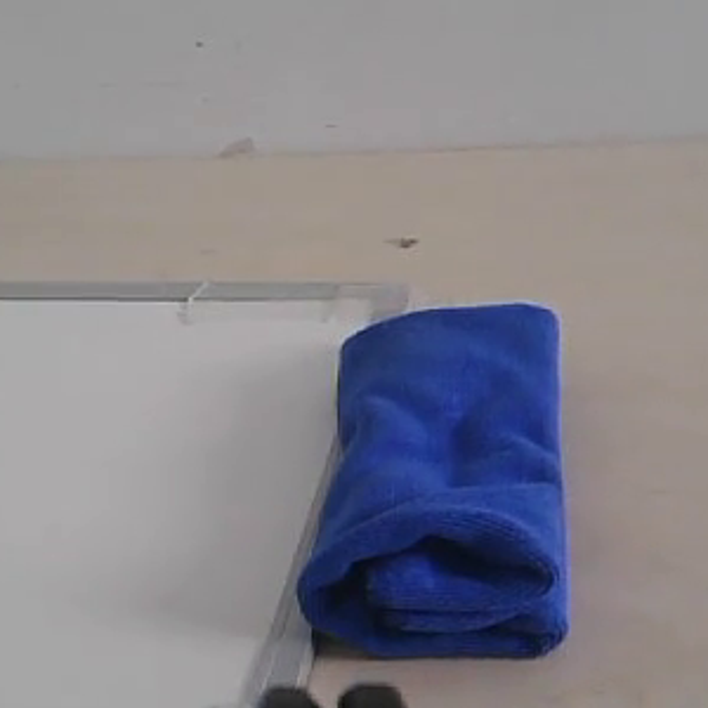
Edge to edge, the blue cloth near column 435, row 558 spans 8 centimetres.
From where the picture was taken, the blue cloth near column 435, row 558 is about 35 centimetres away.
